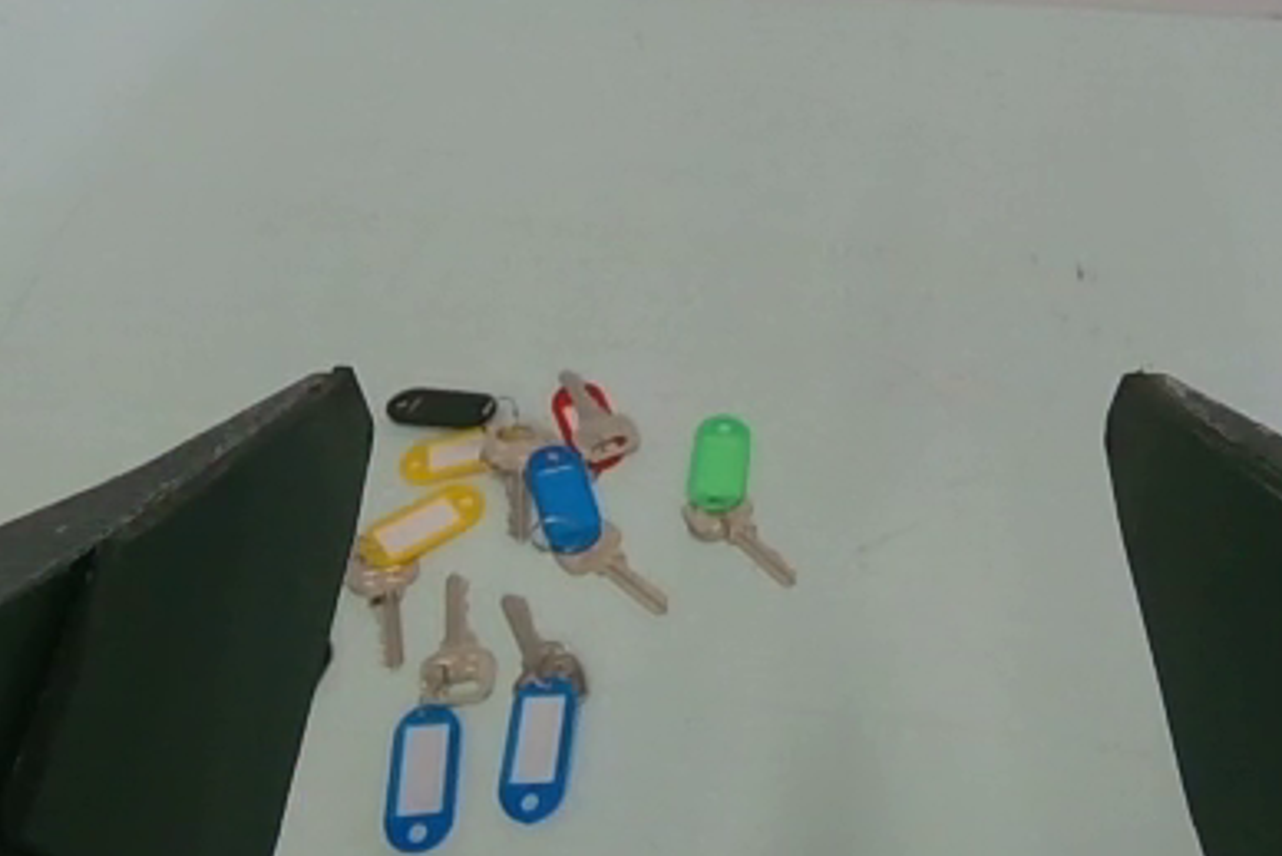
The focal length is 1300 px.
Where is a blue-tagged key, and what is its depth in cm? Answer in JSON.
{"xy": [424, 738], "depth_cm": 42.4}
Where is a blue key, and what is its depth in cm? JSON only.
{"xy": [556, 474], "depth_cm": 49.7}
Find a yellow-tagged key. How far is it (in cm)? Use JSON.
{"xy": [424, 523], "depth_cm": 48.7}
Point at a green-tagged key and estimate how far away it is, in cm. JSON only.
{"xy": [718, 507], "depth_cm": 48.9}
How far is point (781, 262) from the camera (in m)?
0.60
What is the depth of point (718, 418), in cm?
52.2
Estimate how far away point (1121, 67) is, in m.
0.71
